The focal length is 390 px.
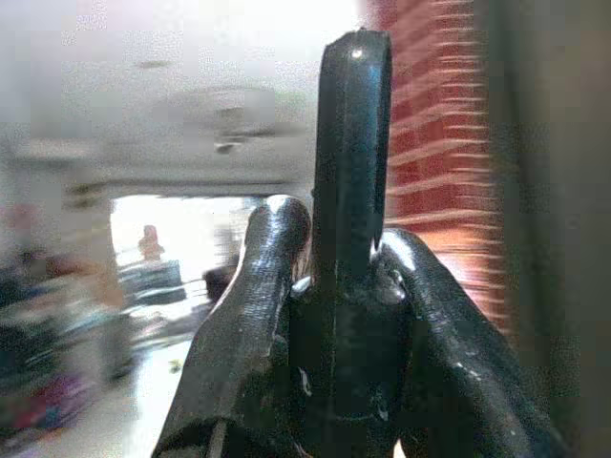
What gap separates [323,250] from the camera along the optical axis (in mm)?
65

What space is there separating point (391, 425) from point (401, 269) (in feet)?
0.088

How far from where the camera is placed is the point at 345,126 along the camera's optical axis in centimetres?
6.3

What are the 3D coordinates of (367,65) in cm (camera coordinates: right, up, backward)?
(0.9, 2.6, -6.2)

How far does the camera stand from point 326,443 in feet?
0.221

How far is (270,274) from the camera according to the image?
0.066 meters

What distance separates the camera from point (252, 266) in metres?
0.068

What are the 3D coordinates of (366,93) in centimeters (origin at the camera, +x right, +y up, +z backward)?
(0.9, 2.2, -6.3)

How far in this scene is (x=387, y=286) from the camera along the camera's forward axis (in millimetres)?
66

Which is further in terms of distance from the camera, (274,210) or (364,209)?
(274,210)

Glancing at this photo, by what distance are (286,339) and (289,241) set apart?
21mm

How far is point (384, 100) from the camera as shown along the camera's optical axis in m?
0.065

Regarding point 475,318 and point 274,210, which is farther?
point 274,210

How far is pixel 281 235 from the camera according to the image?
0.251 ft

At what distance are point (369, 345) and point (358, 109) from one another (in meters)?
0.039

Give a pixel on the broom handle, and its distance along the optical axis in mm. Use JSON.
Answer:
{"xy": [352, 143], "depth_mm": 63}
